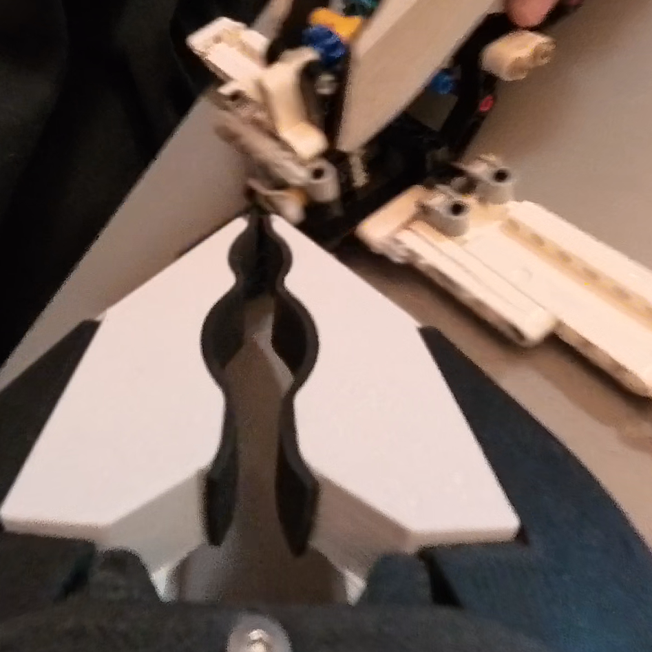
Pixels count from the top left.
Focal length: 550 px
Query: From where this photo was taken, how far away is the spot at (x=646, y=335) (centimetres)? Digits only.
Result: 13.9
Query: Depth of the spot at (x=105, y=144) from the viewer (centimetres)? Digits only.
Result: 23.8
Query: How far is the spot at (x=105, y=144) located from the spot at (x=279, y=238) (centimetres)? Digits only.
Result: 16.4
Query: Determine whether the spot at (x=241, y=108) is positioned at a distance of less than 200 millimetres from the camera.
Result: yep
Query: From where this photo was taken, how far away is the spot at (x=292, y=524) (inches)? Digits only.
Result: 3.4
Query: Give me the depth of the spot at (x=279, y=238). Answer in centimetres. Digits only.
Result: 11.8
